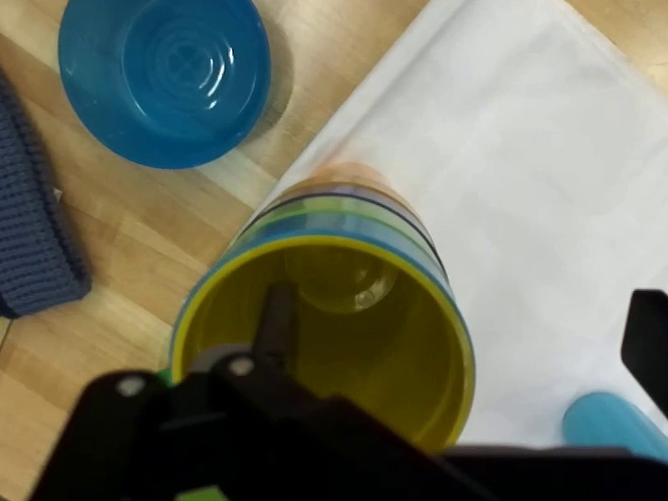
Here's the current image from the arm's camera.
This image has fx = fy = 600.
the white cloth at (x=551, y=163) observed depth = 381 millimeters.
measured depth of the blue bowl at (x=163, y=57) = 384 millimeters.
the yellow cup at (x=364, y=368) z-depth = 260 millimeters.
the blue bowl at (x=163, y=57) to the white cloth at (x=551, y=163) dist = 257 millimeters.
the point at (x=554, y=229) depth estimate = 392 millimeters.
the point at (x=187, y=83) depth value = 387 millimeters.
